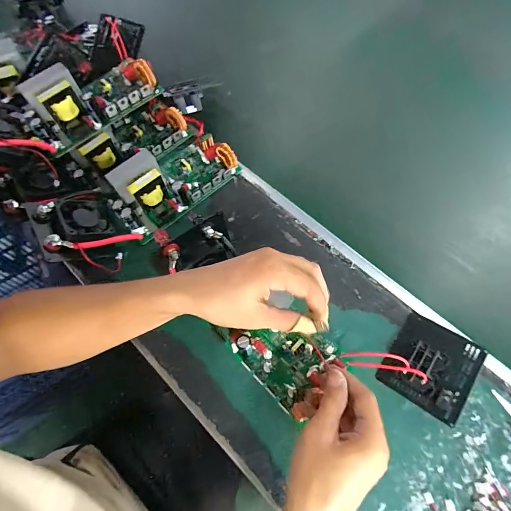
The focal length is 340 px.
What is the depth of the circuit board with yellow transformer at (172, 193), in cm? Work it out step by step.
Endpoints: (136, 215), (226, 151)
True span ≈ 16.2 cm
Apparent span = √((226 − 136)² + (215 − 151)²) = 110 px
Distance from the camera = focal length × true span ÷ apparent span = 340 × 16.2 ÷ 110 = 50.1 cm
